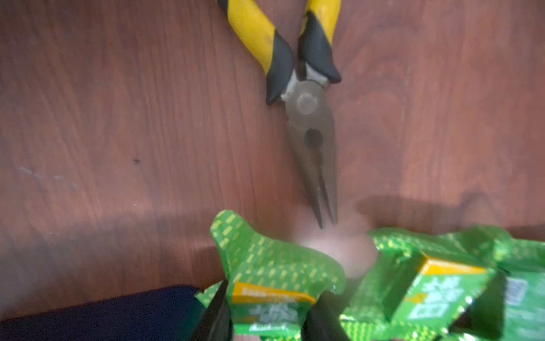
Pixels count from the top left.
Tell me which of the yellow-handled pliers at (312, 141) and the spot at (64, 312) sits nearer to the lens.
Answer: The yellow-handled pliers at (312, 141)
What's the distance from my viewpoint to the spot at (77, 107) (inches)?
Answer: ~4.1 inches
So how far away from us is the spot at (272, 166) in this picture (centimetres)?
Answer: ~10.7 centimetres
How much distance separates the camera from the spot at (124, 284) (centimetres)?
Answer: ~12.5 centimetres
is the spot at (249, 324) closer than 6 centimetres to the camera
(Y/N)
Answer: N
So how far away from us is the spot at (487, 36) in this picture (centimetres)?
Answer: ~9.1 centimetres
